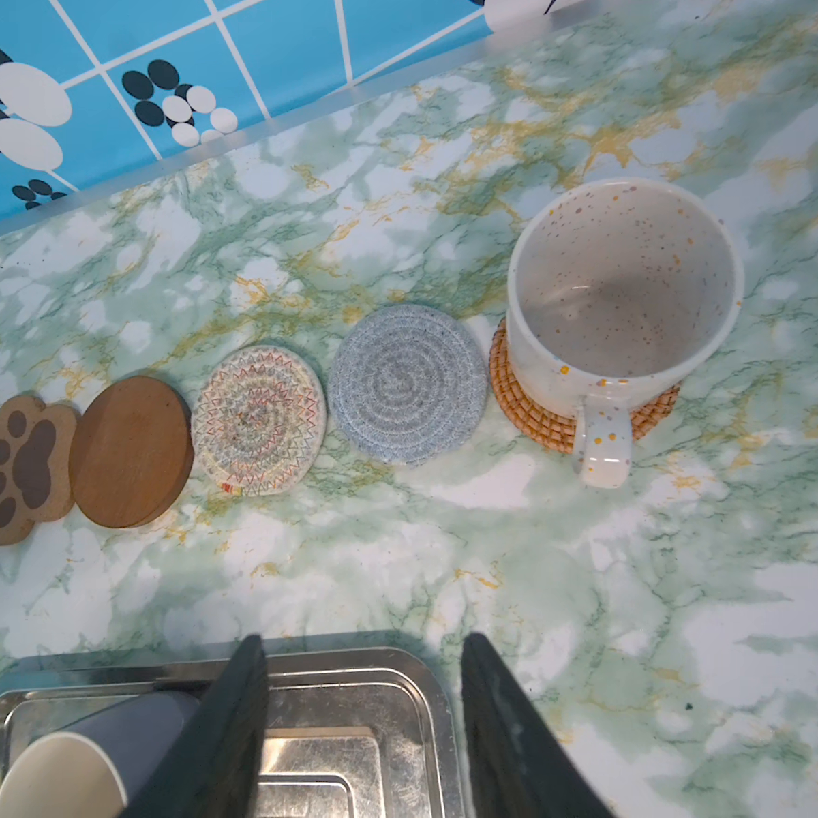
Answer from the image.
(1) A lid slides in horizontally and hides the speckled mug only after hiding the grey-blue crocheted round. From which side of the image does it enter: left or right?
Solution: Left.
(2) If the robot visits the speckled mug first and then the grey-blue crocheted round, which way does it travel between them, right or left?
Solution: Left.
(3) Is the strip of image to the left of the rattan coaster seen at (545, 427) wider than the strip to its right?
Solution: Yes.
